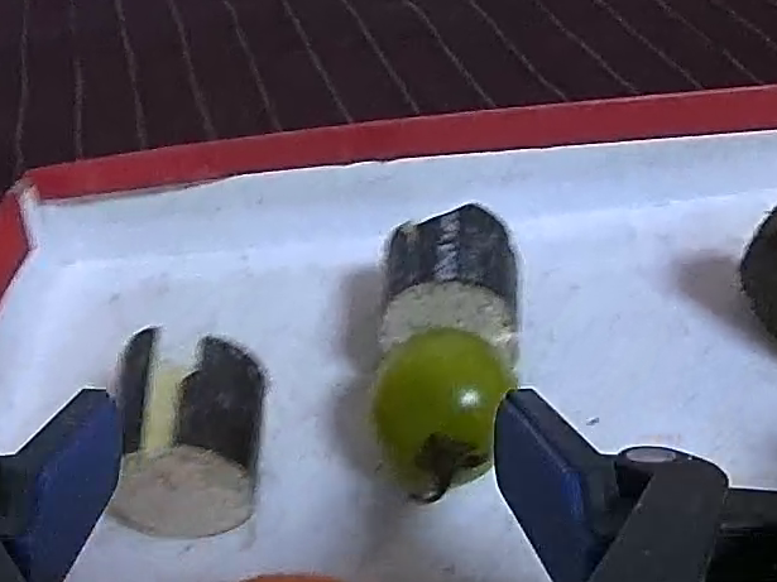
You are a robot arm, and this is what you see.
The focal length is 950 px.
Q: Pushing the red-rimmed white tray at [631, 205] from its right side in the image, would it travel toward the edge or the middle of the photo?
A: The middle
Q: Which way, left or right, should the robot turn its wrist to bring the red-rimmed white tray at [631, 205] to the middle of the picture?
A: Right
